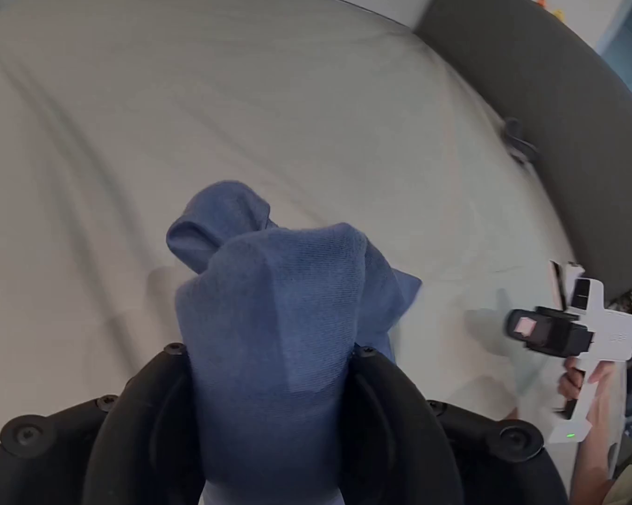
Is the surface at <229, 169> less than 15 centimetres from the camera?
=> No
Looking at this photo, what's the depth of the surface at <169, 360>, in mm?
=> Approximately 86 millimetres
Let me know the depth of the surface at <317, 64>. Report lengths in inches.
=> Approximately 17.5 inches
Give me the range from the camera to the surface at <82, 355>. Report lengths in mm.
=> Approximately 154 millimetres
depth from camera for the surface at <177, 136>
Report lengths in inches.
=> Approximately 10.3 inches
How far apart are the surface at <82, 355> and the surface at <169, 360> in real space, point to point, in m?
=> Approximately 0.160 metres
